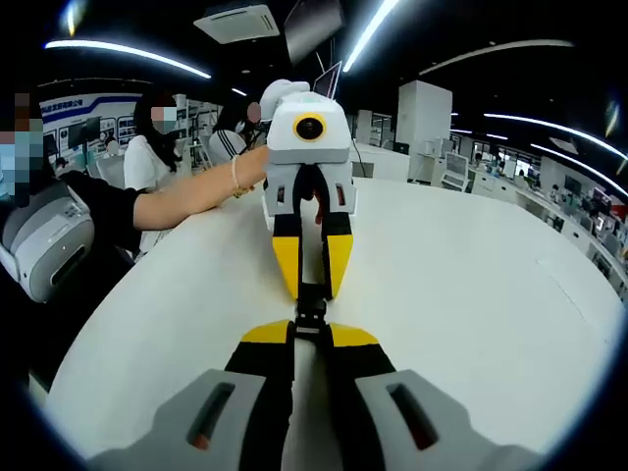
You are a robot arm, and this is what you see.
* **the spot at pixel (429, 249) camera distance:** 24.3 cm
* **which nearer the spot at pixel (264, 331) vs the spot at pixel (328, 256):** the spot at pixel (264, 331)
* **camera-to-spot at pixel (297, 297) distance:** 15.5 cm
